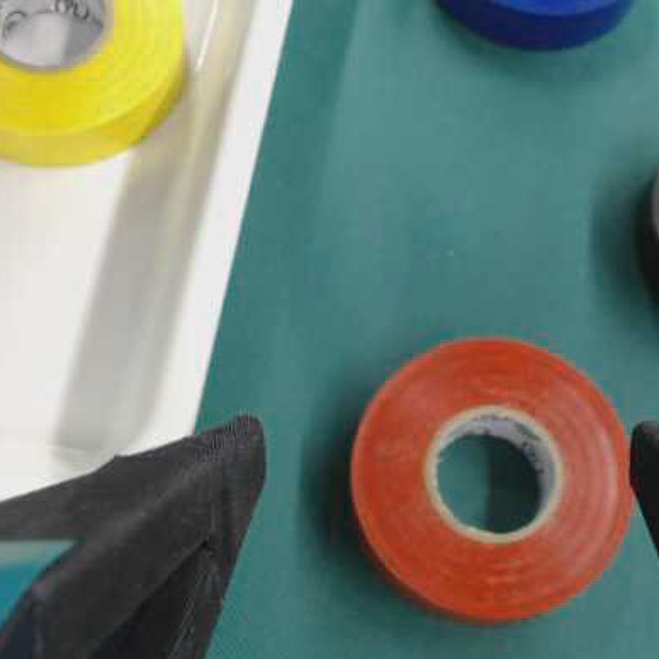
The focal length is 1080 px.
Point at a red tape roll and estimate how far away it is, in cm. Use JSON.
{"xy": [505, 389], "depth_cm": 28.3}
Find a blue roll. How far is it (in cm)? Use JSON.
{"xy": [520, 29], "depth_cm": 33.1}
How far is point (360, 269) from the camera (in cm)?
30.9
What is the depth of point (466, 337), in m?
0.306
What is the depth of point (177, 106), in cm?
31.6
